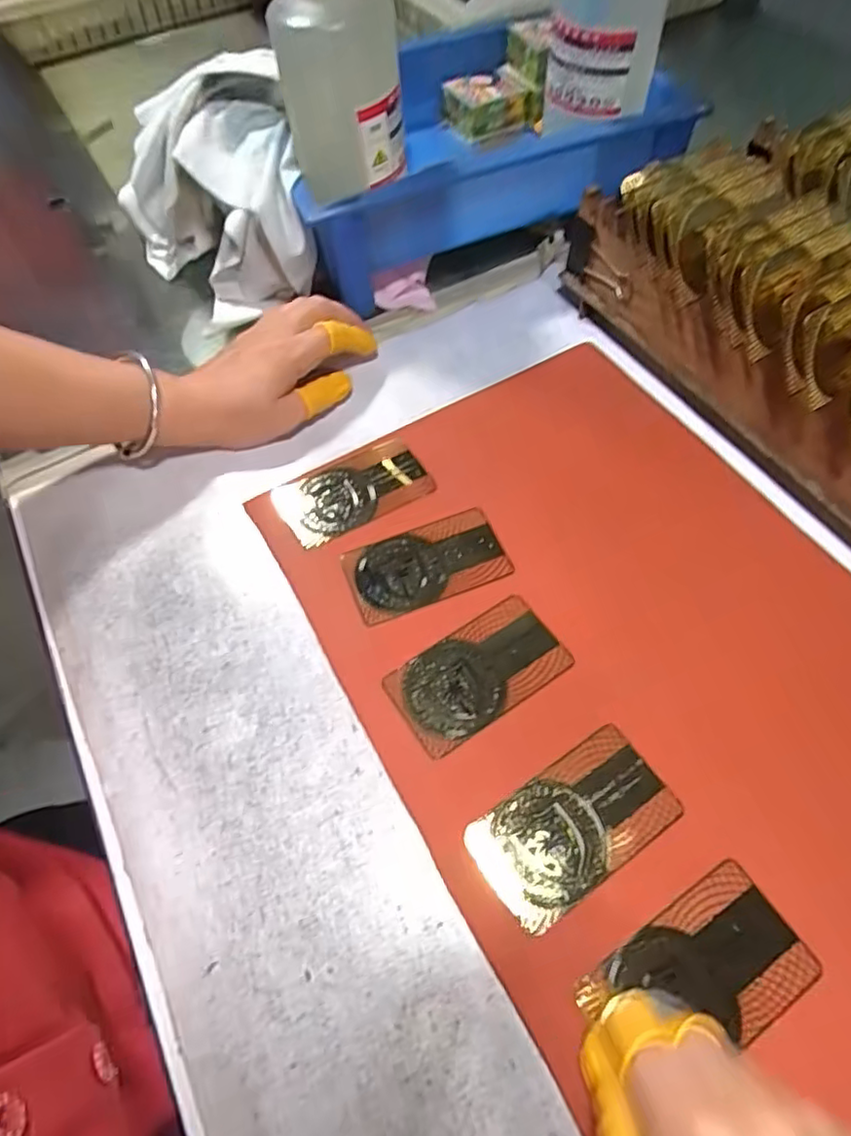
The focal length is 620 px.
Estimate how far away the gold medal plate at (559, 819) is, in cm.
27.2
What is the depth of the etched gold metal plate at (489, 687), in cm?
30.9
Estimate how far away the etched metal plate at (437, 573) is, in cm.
34.4
